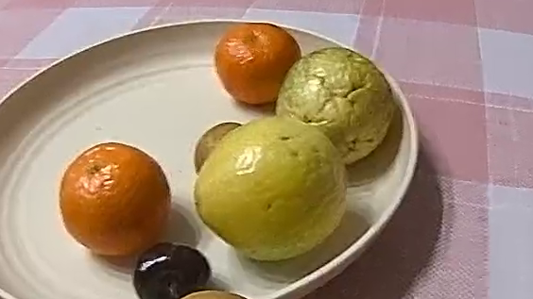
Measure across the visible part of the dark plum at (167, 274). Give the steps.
Real span ≈ 2.5 cm
Edges: (136, 293), (202, 254)
Apparent span = √((202 - 136)² + (293 - 254)²) = 77 px
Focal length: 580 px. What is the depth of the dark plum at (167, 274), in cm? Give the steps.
Distance = focal length × real span / apparent span = 580 × 2.5 / 77 = 18.8 cm
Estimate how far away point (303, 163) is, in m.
0.181
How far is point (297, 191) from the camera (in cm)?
18.0
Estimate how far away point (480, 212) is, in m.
0.215
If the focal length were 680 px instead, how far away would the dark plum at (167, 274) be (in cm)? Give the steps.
Distance = focal length × real span / apparent span = 680 × 2.5 / 77 = 22.1 cm
